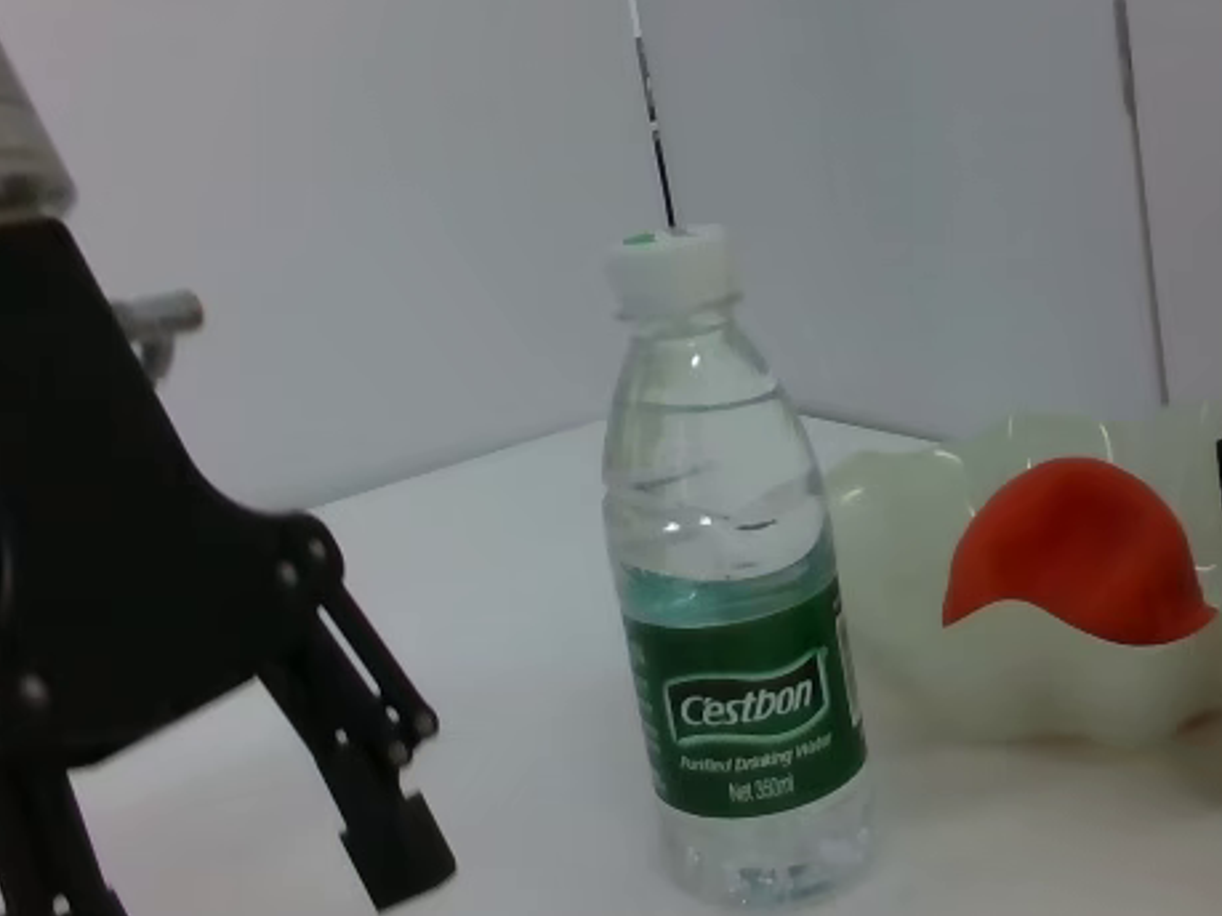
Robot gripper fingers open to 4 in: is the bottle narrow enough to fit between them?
Yes.
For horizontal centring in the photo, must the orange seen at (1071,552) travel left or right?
left
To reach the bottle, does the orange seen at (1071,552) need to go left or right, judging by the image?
left
